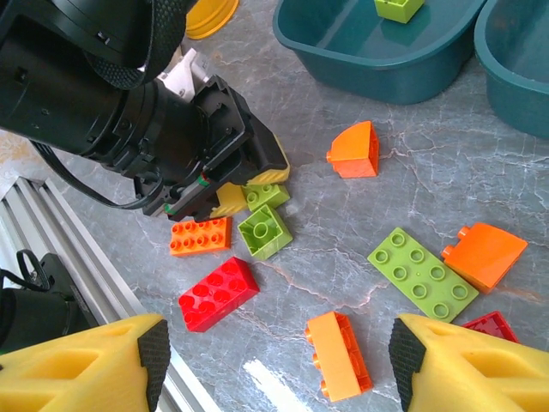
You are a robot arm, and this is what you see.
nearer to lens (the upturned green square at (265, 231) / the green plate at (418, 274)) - The green plate
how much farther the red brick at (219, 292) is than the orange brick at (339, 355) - 0.07 m
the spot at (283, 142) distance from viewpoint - 0.32 m
